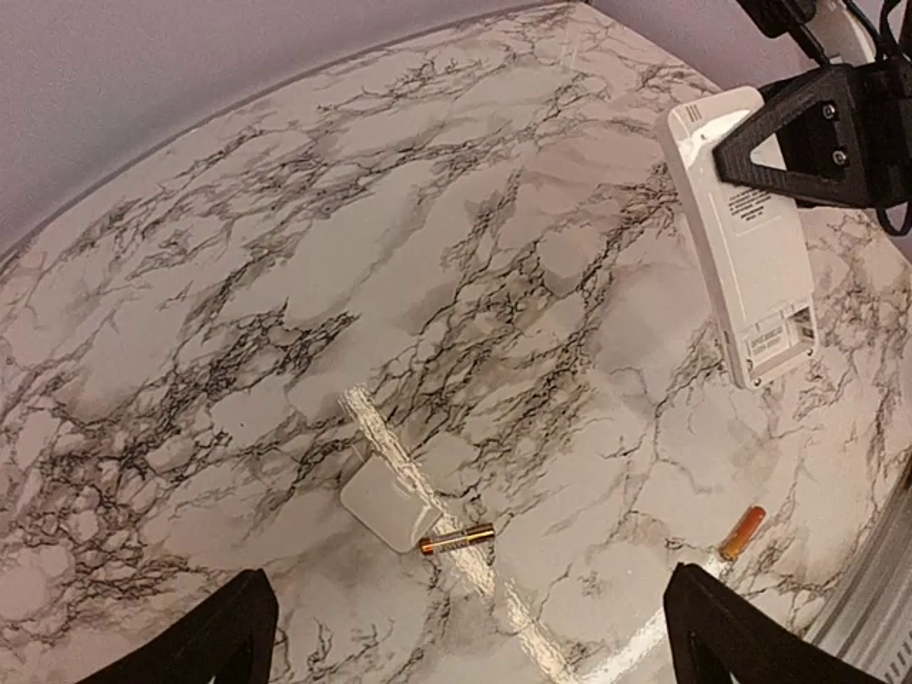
Placing a thin print of this photo face up on a lightbox and looking down, which side would the remote appear on: left or right?
right
Reading the image from right to left, which do you come to first, the gold battery at column 456, row 539 or the remote?
the remote
Advising a photographer using on-camera flash on two matching objects: which risks being overexposed, the gold battery at column 456, row 539 or the remote?
the remote
